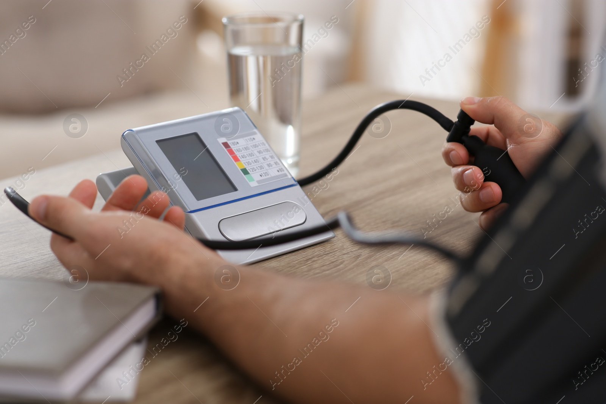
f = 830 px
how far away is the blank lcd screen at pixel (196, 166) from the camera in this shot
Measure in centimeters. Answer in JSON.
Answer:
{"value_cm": 57.9}
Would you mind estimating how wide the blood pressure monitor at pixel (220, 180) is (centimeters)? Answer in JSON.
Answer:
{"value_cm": 8.9}
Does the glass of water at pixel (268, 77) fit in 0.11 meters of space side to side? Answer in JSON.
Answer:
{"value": true}
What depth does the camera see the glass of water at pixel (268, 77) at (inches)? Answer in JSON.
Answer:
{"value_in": 26.6}
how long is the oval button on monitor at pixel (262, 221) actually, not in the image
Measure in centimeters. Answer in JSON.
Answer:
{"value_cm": 5.9}
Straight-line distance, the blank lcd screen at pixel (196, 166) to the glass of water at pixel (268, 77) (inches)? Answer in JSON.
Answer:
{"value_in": 5.2}
